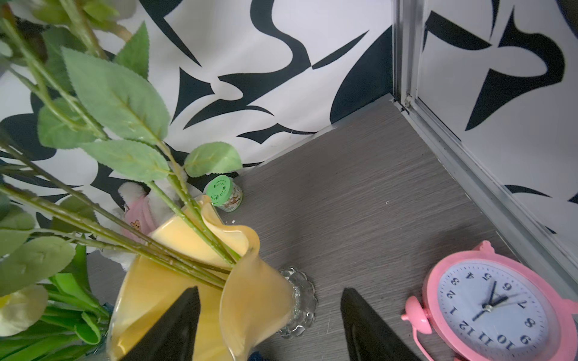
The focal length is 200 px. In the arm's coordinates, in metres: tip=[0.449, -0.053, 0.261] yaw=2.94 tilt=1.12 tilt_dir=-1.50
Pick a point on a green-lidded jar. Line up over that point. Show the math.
Green-lidded jar: at (223, 193)
Spot straight below the gripper: (363, 317)
Offset right in the image ≈ -0.236 m
Offset up in the image ≈ 0.211 m
Image right, in the arm's axes = (cos(yaw), sin(yaw)) = (cos(2.94), sin(2.94)) = (-0.980, 0.200)
Image up, in the arm's axes = (-sin(yaw), cos(yaw)) = (-0.200, -0.980)
Move = offset right × image right + offset up × image up = -0.236 × (-0.980, 0.200) + 0.211 × (-0.200, -0.980) = (0.189, -0.254) m
New position = tip + move = (0.449, -0.053) + (0.189, -0.254) = (0.638, -0.307) m
Distance to move = √(0.189² + (-0.254)²) = 0.317 m
Lined up to begin with (within 0.02 m)? 0.317 ≥ 0.02, so no
